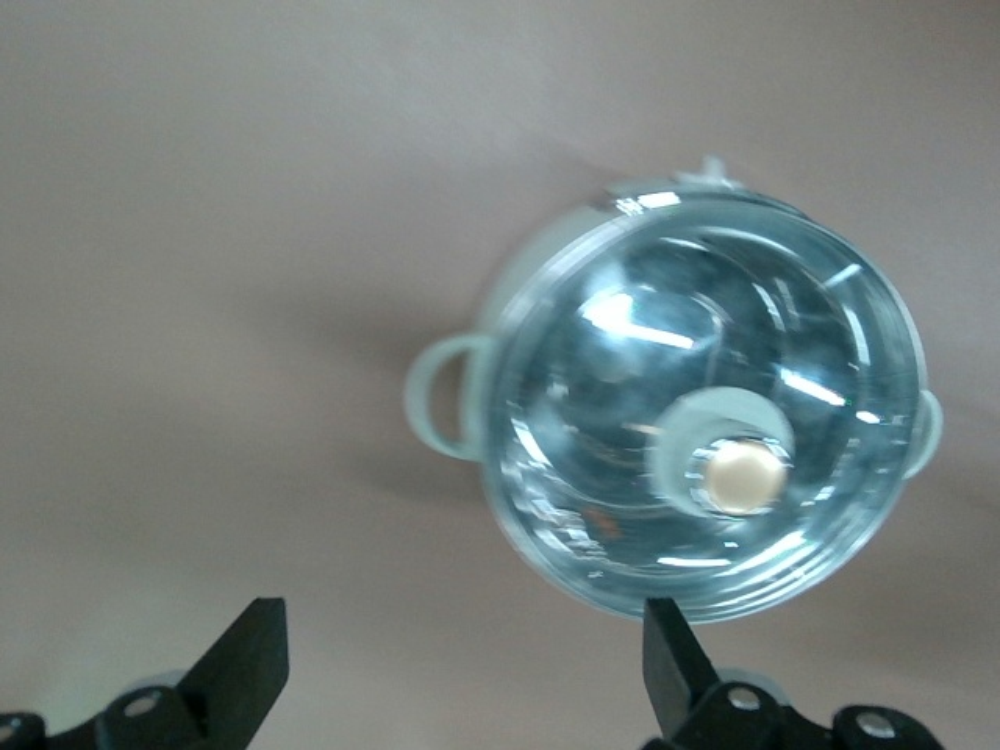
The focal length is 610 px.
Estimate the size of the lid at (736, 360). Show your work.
Physical size ≈ 23.9 cm
Edges: (550, 577), (842, 239)
Size in the image = √((842 - 550)² + (577 - 239)²) = 447 px
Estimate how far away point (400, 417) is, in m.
0.451
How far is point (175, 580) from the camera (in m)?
0.477
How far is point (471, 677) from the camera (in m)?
0.522
